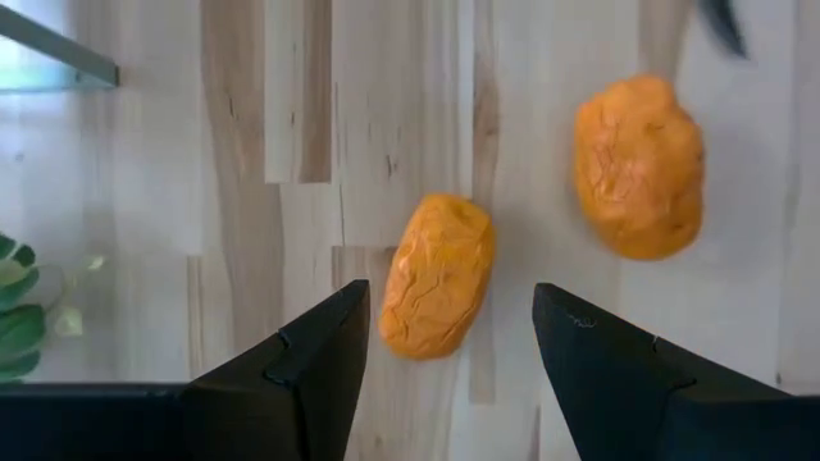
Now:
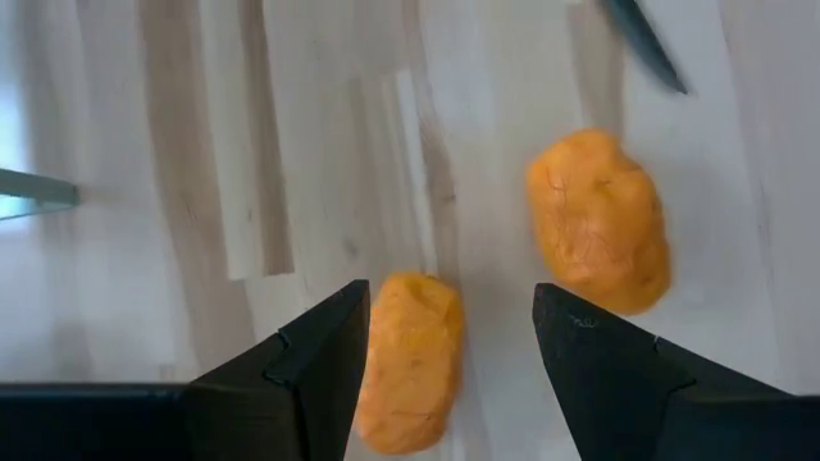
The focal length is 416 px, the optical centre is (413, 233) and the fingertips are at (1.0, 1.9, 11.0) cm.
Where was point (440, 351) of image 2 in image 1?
[472, 266]
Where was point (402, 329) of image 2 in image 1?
[439, 242]
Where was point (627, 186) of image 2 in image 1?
[678, 133]
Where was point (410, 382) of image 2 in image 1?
[440, 292]
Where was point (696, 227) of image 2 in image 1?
[726, 190]
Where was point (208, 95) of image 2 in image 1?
out of view
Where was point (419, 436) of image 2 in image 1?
[440, 343]
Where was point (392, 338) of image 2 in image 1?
[428, 249]
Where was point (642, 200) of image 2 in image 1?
[689, 148]
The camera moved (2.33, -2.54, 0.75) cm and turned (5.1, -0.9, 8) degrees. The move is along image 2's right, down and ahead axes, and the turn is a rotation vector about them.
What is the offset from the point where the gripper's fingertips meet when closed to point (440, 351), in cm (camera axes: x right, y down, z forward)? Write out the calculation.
Match in image 1: (472, 266)
Lens distortion: small
Without the rotation = (472, 266) rotated by (-5.1, 0.9, -8) degrees = (486, 294)
Parallax in y = 294 - 351 = -57 px
Pixels from centre = 294 - 233 = 61 px
Depth = (focal length * move down - pixels from centre * move ahead) / parallax = (416 * (-2.54) - 61 * 0.75) / (-57) = (-1056.64 - 45.75) / (-57) = -1102.39 / (-57) = 19.3 cm
Right of the camera = (x - centre x) * depth / focal length = (440 - 413) * 19.3 / 416 = 1.3 cm
Down from the camera = (y - centre y) * depth / focal length = (351 - 233) * 19.3 / 416 = 5.5 cm
From the fingertips = (right, down, depth) - fingertips = (1.3, 5.5, 19.3) - (1.0, 1.9, 11.0) = (0.3, 3.6, 8.3) cm
Between the fingers? no
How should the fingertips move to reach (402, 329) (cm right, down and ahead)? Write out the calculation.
Match in image 1: (439, 242)
Lens distortion: small
Without the rotation = (439, 242) rotated by (-5.1, 0.9, -8) degrees = (449, 275)
Parallax in y = 275 - 329 = -54 px
Pixels from centre = 275 - 233 = 42 px
Depth = (focal length * move down - pixels from centre * move ahead) / parallax = (416 * (-2.54) - 42 * 0.75) / (-54) = (-1056.64 - 31.5) / (-54) = -1088.14 / (-54) = 20.2 cm
Right of the camera = (x - centre x) * depth / focal length = (402 - 413) * 20.2 / 416 = -0.5 cm
Down from the camera = (y - centre y) * depth / focal length = (329 - 233) * 20.2 / 416 = 4.7 cm
From the fingertips = (right, down, depth) - fingertips = (-0.5, 4.7, 20.2) - (1.0, 1.9, 11.0) = (-1.5, 2.8, 9.2) cm
Between the fingers? no
